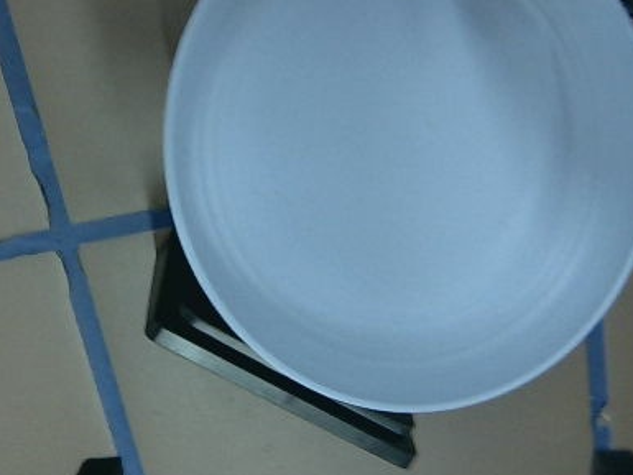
**Question:** What's the camera's distance to point (x=397, y=452)?
**Answer:** 12.1 inches

**Question:** What's the camera's distance to point (x=559, y=388)?
**Answer:** 15.8 inches

**Question:** What's the camera's distance to point (x=599, y=58)?
**Answer:** 12.2 inches

**Question:** What's the camera's distance to point (x=313, y=79)?
**Answer:** 11.7 inches

**Question:** What's the camera's distance to point (x=291, y=342)?
**Answer:** 11.6 inches

**Question:** What's the camera's distance to point (x=7, y=321)?
**Answer:** 13.5 inches

**Question:** distance from camera to point (x=326, y=130)?
**Answer:** 12.0 inches

